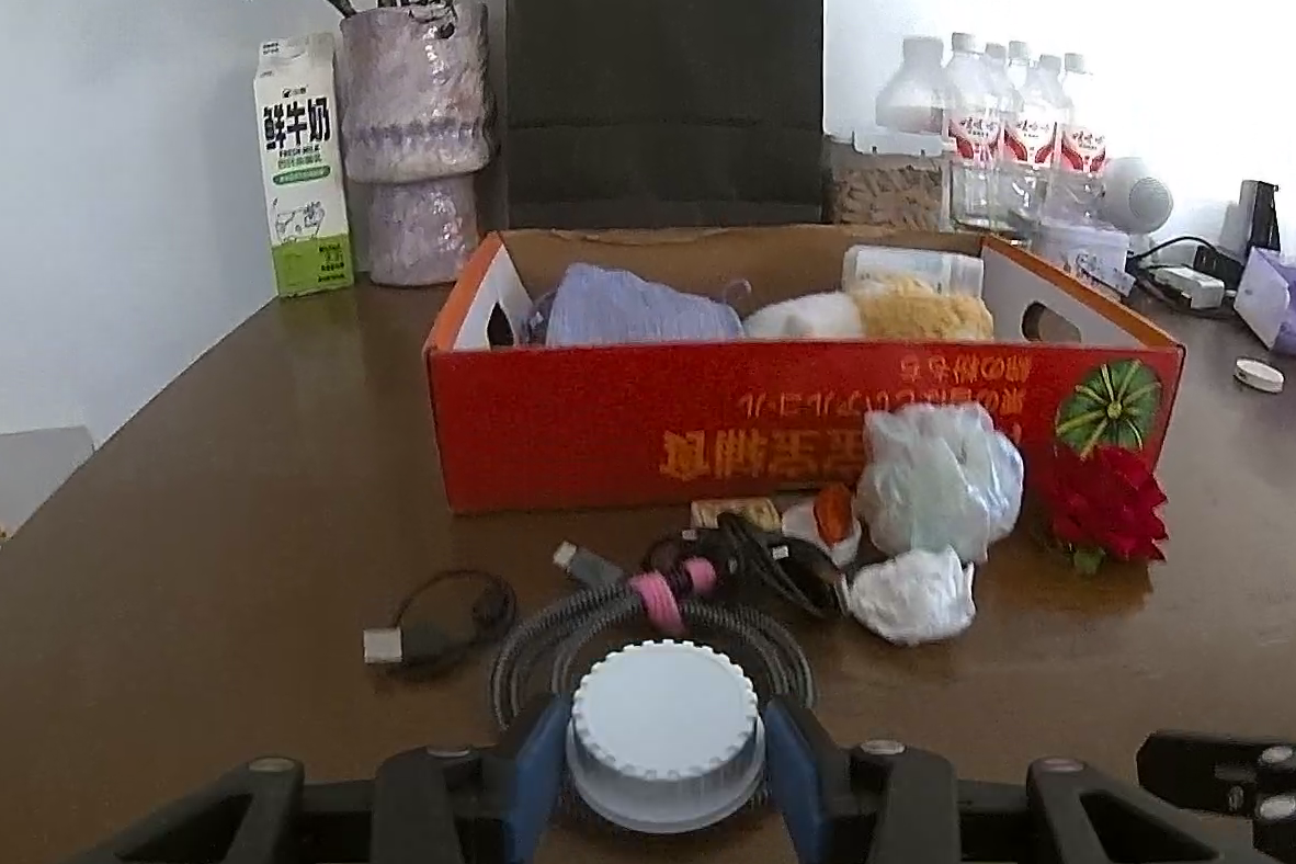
**Destination is the white ridged jar lid at <668, 745>. Moving the milk carton at <300, 169> there: closer to the camera or farther from the camera?
A) farther B) closer**
B)

**which direction does the black paper bag at <666, 65> need to be dragged to reach the red rose at <1110, 503>, right or left?
A) left B) right**
B)

**If the camera stays put, does the small white disc at <1260, 377> need to go right or left to end up horizontally centred?
A) right B) left**
B)

**The milk carton at <300, 169> won't move. To reach it, does the red rose at <1110, 503> go up or down in the image?
A) up B) down**
A)

**The small white disc at <1260, 377> is the destination. Which way should the crumpled tissue at <912, 597> be pushed: left or right?
A) right B) left**
A)

**The spot occupied by the red cardboard box at <786, 427> is where the small white disc at <1260, 377> needs to end up; what move in the camera's left/right, up/down and forward/back directions gets it there?
A) 382 mm left, then 64 mm down, then 157 mm back B) 382 mm right, then 64 mm up, then 157 mm back C) 382 mm left, then 64 mm up, then 157 mm back D) 382 mm right, then 64 mm down, then 157 mm back**
A)

**which direction in depth does the milk carton at <300, 169> travel to get to the plastic bag at <945, 481>: farther from the camera or closer to it?
A) closer B) farther**
A)

**I need to know whether the crumpled tissue at <912, 597> is too wide for fingers that open to 70 mm. Is it?
A) No B) Yes**
A)

